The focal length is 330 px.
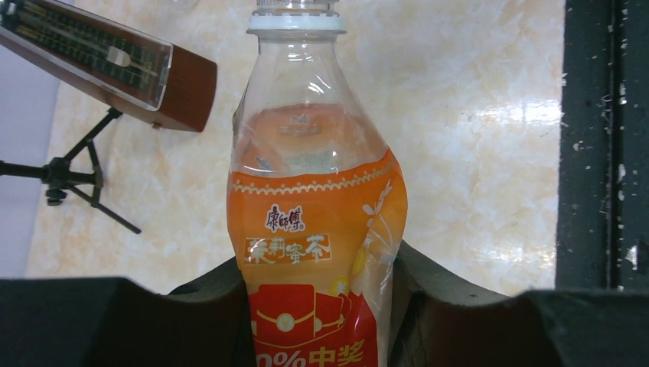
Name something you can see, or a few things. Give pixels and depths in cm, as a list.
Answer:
- squat orange-liquid bottle [314, 222]: 8.4 cm

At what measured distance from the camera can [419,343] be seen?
0.070 m

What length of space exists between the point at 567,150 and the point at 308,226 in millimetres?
288

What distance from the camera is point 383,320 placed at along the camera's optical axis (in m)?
0.095

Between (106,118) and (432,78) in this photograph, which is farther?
(106,118)

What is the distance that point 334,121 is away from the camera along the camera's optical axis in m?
0.093

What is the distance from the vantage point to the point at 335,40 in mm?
103

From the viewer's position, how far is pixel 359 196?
89 millimetres

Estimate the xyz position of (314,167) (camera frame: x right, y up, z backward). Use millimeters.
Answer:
(-4, 4, -87)

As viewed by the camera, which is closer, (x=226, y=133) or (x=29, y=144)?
(x=226, y=133)

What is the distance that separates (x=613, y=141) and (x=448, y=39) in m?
0.166

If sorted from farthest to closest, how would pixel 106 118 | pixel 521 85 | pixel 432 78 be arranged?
pixel 106 118 > pixel 432 78 > pixel 521 85

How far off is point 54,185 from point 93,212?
8.2 cm

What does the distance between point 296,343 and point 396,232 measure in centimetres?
4.2

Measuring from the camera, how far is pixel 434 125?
1.041ft

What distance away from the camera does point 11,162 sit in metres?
0.496

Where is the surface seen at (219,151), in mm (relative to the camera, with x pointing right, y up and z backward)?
(-136, 39, -406)

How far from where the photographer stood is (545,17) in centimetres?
29.3
